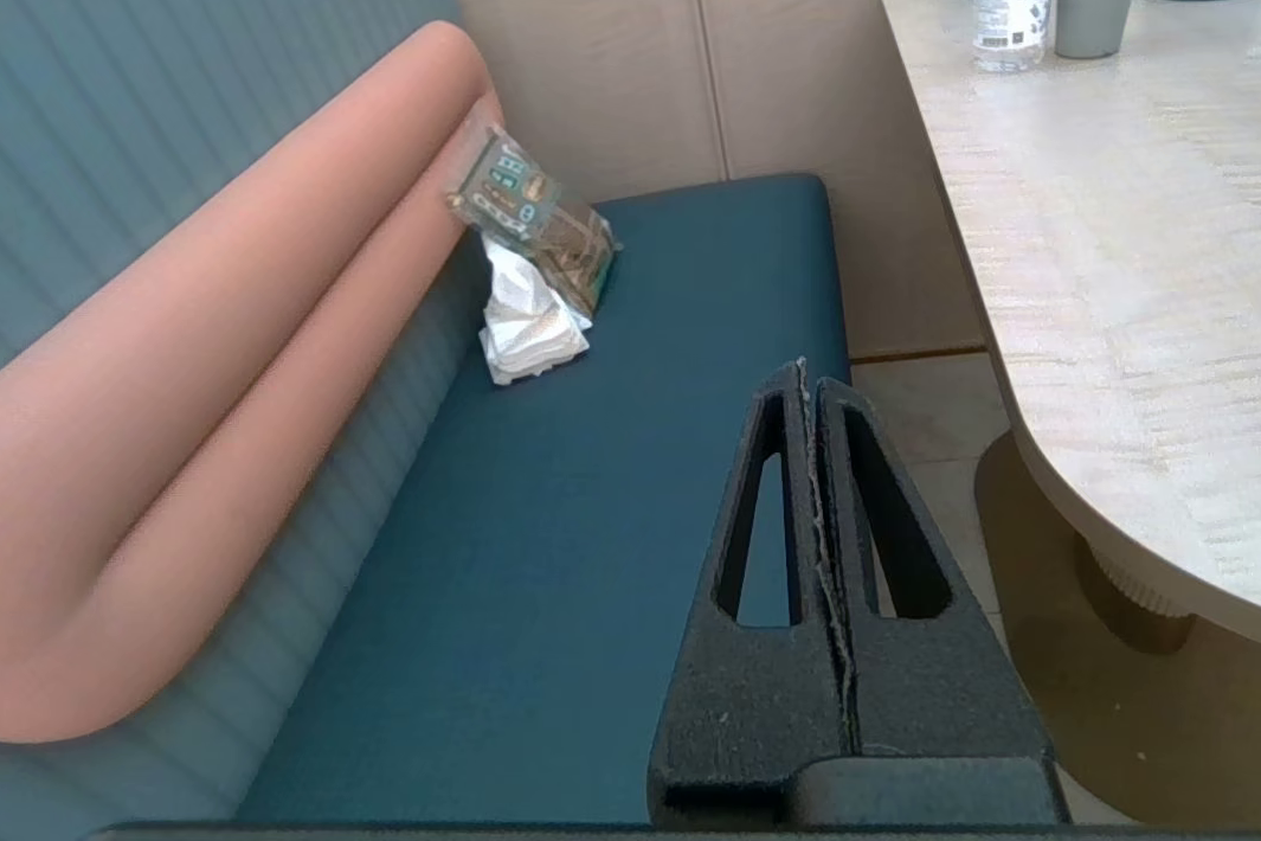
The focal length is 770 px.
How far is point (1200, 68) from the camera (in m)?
0.694
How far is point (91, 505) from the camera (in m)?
0.519
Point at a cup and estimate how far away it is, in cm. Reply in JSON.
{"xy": [1092, 33], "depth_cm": 74.3}
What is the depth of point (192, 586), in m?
0.581
